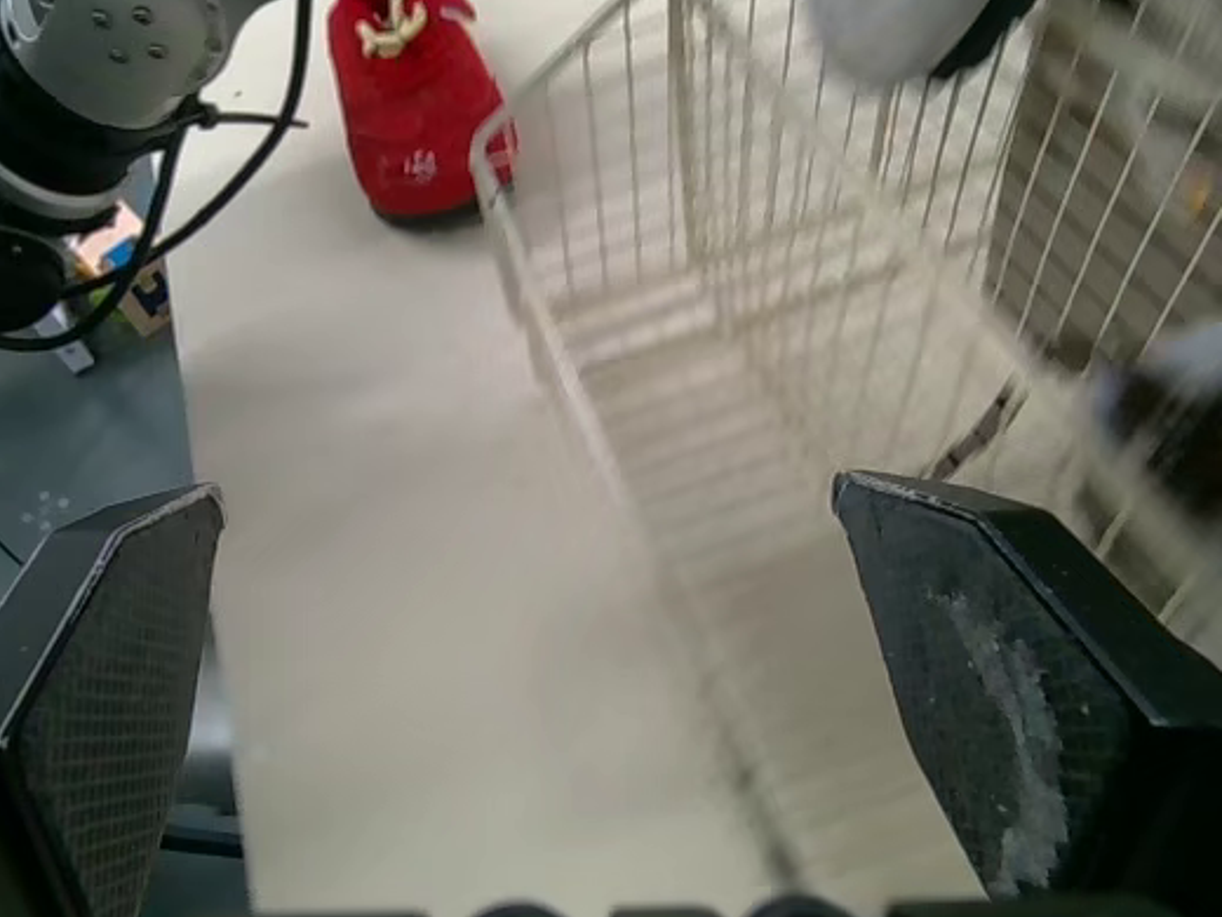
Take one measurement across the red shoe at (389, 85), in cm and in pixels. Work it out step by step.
True size ≈ 6.9 cm
Endpoints: (338, 95), (486, 67)
Size in the image = √((486 − 338)² + (95 − 67)²) = 151 px
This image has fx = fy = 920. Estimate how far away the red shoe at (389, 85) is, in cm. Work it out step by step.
Distance = focal length × true size / size in the image = 920 × 6.9 / 151 = 42.0 cm
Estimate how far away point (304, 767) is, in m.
0.294
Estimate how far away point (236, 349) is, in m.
0.406
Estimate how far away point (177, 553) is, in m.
0.089
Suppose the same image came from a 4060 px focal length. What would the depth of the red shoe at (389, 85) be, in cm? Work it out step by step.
Distance = focal length × true size / size in the image = 4060 × 6.9 / 151 = 185.5 cm
